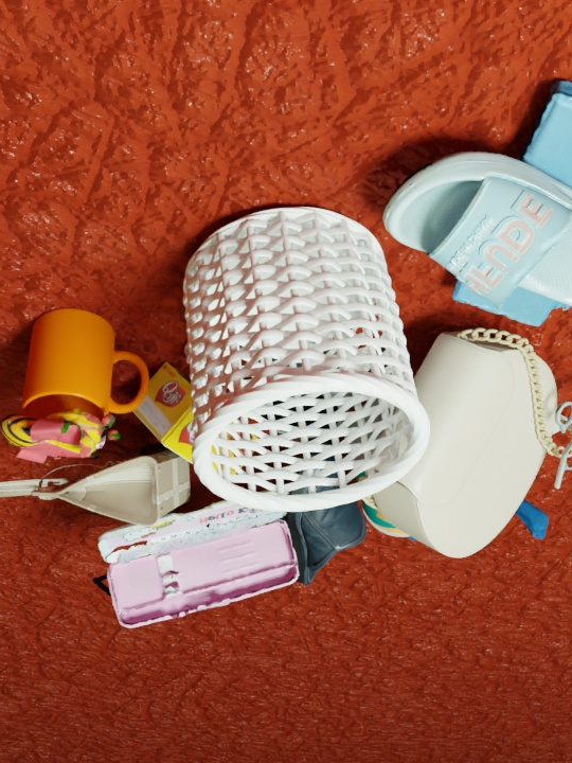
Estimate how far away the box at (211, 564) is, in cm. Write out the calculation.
Edges: (107, 585), (292, 538)
Actual size parallel to the image plane ≈ 19.9 cm
Size in the image = √((292 - 107)² + (585 - 538)²) = 191 px
Focal length ≈ 970 px
Depth = focal length × actual size / size in the image = 970 × 19.9 / 191 = 101.1 cm
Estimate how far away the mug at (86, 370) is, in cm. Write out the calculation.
Edges: (25, 375), (149, 375)
Actual size parallel to the image plane ≈ 11.6 cm
Size in the image = 149 - 25 = 124 px
Depth = focal length × actual size / size in the image = 970 × 11.6 / 124 = 90.7 cm
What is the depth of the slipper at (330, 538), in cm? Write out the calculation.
Edges: (292, 545), (367, 528)
Actual size parallel to the image plane ≈ 8.9 cm
Size in the image = √((367 - 292)² + (545 - 528)²) = 77 px
Depth = focal length × actual size / size in the image = 970 × 8.9 / 77 = 112.1 cm
